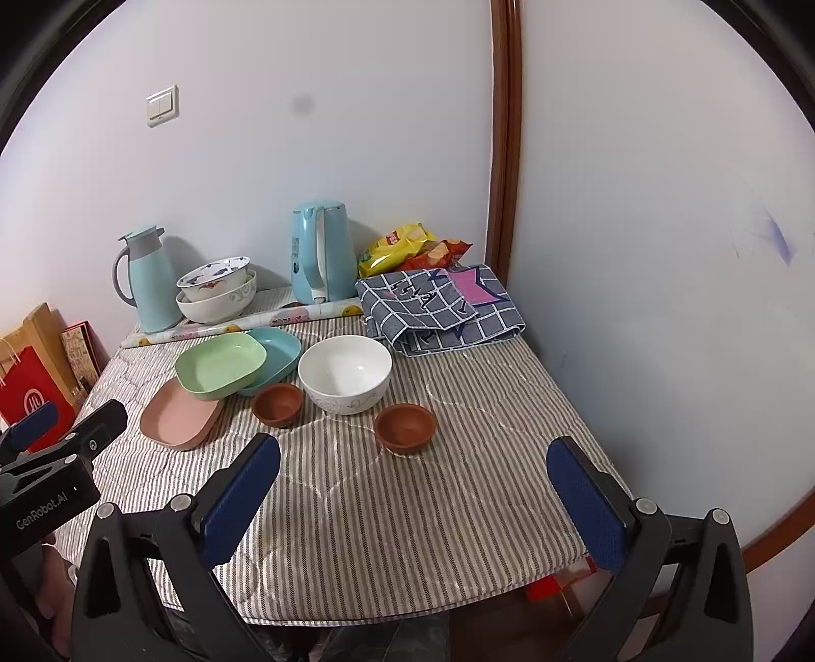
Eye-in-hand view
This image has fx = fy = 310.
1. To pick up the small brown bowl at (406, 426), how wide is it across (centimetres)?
7.3 centimeters
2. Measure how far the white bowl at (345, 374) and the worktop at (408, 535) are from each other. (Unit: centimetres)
24.1 centimeters
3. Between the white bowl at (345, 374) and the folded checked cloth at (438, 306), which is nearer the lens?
The white bowl
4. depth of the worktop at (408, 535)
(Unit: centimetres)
27.5 centimeters
